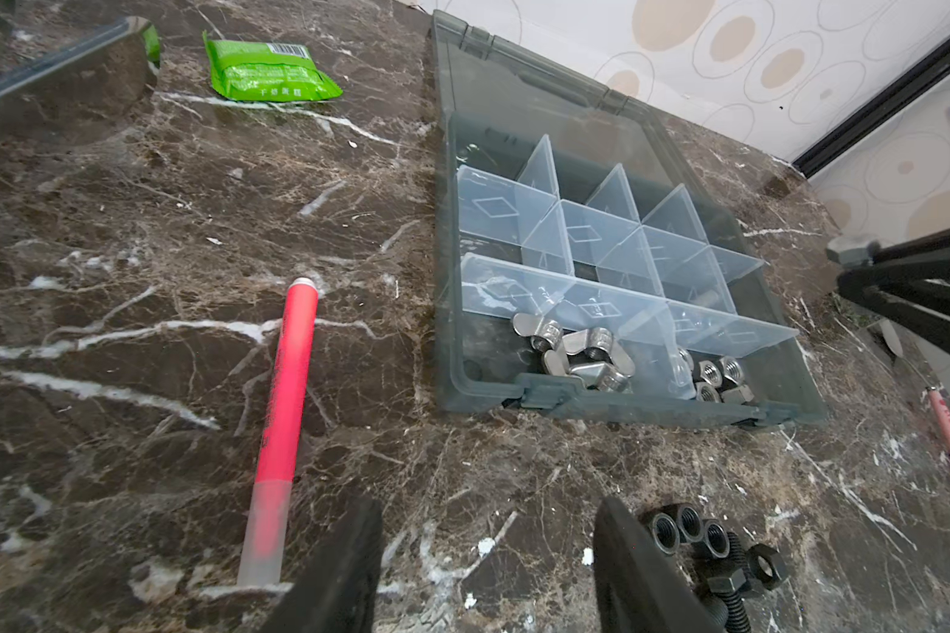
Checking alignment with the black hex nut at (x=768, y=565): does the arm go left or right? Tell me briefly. Easy: right.
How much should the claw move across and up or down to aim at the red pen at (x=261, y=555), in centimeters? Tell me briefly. Roughly 9.1 cm left and 7.9 cm down.
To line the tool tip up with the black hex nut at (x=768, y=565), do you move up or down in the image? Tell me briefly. Down in the wrist-cam view.
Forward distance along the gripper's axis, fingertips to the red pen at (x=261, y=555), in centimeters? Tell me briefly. 4.4 cm along the approach axis.
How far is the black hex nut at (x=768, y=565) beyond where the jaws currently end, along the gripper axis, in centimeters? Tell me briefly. 9.4 cm ahead.
